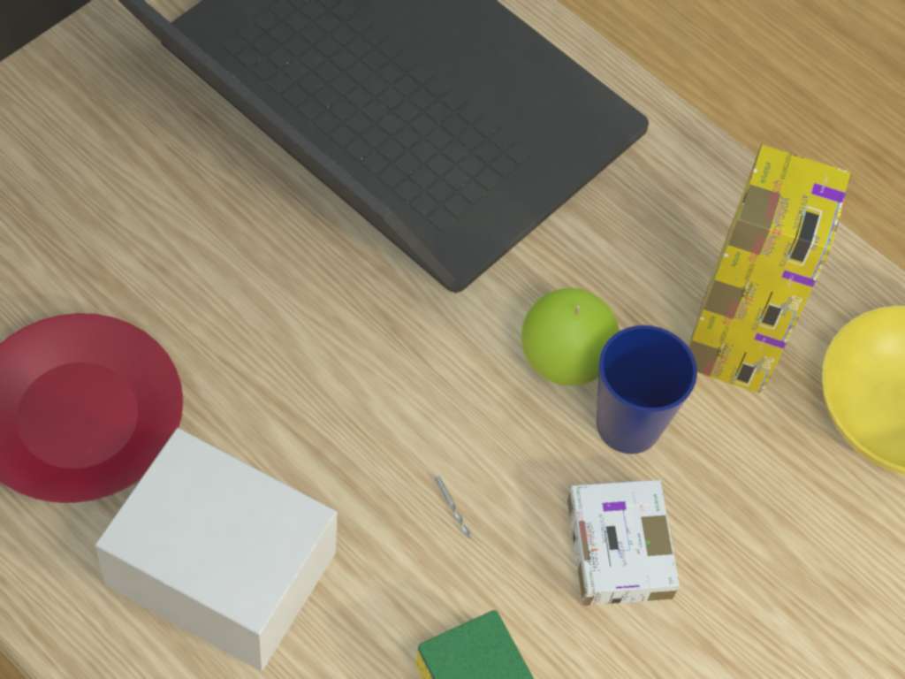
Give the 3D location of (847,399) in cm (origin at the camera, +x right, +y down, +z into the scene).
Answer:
(30.9, 4.7, 138.2)

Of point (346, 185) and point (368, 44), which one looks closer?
point (346, 185)

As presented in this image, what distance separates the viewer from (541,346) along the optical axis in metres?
1.33

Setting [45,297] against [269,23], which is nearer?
[45,297]

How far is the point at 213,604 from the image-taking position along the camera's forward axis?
3.907 ft

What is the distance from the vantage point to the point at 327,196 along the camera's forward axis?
4.765 ft

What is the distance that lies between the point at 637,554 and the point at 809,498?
0.511ft

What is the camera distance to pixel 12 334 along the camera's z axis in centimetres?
134.6

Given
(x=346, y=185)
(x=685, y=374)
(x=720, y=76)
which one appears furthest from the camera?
(x=720, y=76)

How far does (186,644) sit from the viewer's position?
4.113ft

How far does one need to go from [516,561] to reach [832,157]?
1.15 metres

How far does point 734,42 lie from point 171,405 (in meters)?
1.28

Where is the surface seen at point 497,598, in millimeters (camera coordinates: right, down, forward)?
(33, 189, 1287)

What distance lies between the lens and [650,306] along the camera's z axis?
142.2cm

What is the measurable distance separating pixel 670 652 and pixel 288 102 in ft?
1.83

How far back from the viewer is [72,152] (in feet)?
4.78

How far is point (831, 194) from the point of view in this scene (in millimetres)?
1227
